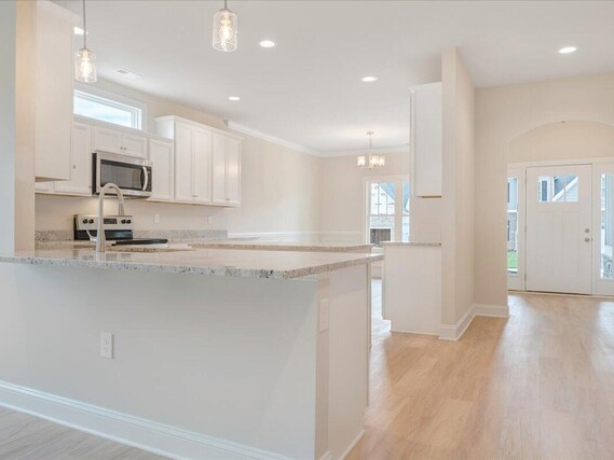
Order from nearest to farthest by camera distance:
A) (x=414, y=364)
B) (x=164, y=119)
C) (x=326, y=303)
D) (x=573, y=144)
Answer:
1. (x=326, y=303)
2. (x=414, y=364)
3. (x=164, y=119)
4. (x=573, y=144)

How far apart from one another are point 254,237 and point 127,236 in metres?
2.94

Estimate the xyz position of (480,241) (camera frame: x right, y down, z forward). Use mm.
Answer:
(2144, 147, 5698)

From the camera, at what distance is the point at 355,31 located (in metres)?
3.93

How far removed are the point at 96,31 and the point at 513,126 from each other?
4.60 metres

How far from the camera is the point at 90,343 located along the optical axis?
2366mm

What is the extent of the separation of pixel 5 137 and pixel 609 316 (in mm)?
6322

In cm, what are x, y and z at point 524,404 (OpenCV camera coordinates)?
(131, 105, 278)

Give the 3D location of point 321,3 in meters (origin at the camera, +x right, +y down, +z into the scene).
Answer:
(0.10, -1.70, 3.43)

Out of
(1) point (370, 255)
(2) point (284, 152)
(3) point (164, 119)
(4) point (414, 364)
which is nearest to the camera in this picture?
(1) point (370, 255)

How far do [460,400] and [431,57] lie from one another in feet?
10.7

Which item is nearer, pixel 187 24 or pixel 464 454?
pixel 464 454

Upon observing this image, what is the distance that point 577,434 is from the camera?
7.78ft

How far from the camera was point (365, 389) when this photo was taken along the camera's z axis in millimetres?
2406

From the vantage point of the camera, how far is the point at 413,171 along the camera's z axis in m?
4.75

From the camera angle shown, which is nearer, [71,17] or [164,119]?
[71,17]

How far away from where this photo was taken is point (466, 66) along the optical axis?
4873mm

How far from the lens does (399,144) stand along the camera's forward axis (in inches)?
360

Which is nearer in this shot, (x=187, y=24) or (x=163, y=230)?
(x=187, y=24)

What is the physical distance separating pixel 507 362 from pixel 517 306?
9.47ft

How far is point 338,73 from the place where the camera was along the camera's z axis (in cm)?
498

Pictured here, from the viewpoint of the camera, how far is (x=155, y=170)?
206 inches

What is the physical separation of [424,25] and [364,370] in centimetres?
291
